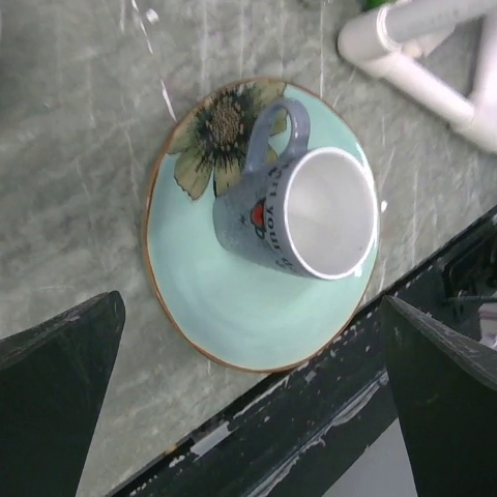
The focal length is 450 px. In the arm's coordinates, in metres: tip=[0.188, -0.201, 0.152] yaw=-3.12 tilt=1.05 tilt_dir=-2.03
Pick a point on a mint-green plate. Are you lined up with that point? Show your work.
Mint-green plate: at (258, 316)
Where the gripper would land if lowered vertically: (107, 278)
Offset right in the image: about 0.109 m
Offset up in the image: about -0.031 m
Image right, in the arm's axes = (cos(yaw), sin(yaw)) = (cos(-3.12), sin(-3.12)) = (-1.000, -0.022)
Image up, in the arm's axes = (-sin(yaw), cos(yaw)) = (0.022, -1.000)
Move = offset right * image right + offset up * image up = 0.109 * (-1.000, -0.022) + (-0.031) * (0.022, -1.000) = (-0.110, 0.029) m
Goal = tip + move = (0.188, -0.201) + (-0.110, 0.029) = (0.078, -0.172) m
Distance to move = sqrt((-0.110)^2 + 0.029^2) = 0.114 m
Lined up (within 0.02 m)? 0.114 >= 0.02, so no
